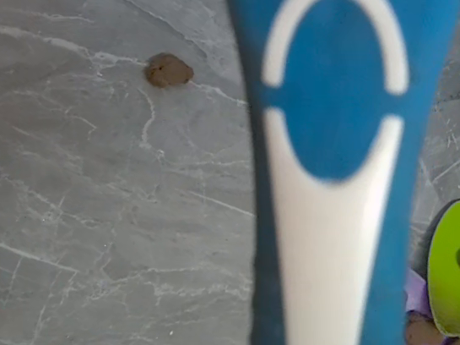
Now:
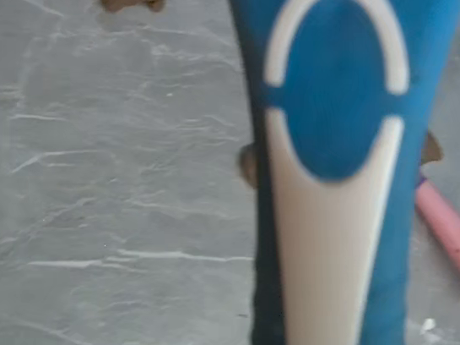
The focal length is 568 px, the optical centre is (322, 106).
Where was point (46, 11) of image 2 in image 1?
[61, 269]
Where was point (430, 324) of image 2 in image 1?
out of view
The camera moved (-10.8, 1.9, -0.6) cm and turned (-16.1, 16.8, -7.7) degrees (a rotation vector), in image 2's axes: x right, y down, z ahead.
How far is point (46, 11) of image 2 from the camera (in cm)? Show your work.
In image 1: (61, 269)
Lens distortion: small, but non-square pixels can throw off triangulation
Depth by eye ≈ 28.7 cm
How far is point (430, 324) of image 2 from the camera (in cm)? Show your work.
In image 1: out of view, so can't triangulate
Depth by eye ≈ 39.1 cm
